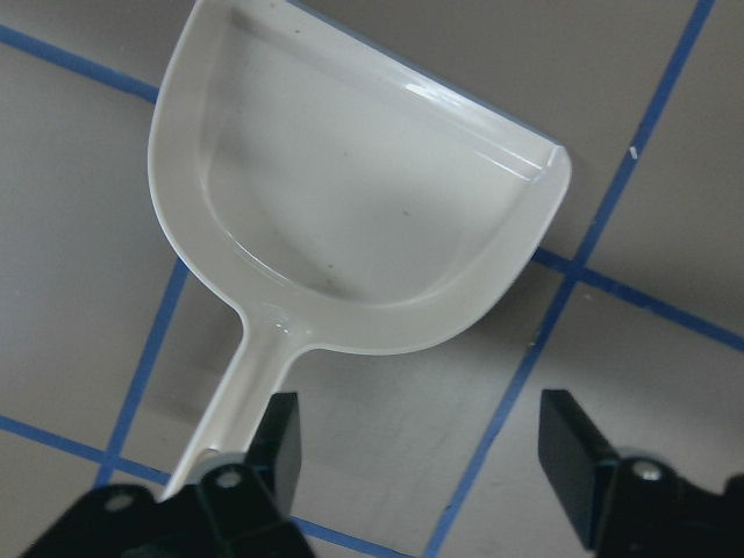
<question>Would a move to the left bring the gripper in line with the handle? (yes/no)</question>
<answer>yes</answer>
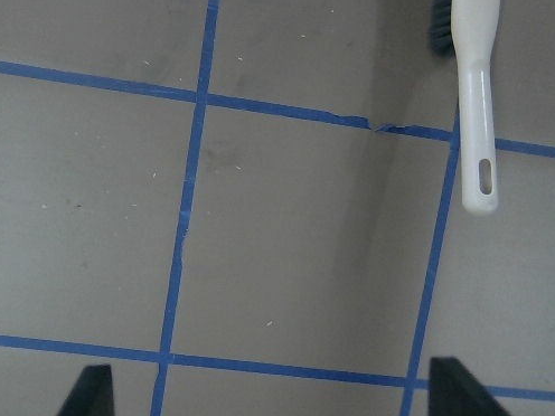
<question>Would a move to the left bring the gripper in line with the handle at (478, 161)? (yes/no)</question>
<answer>no</answer>
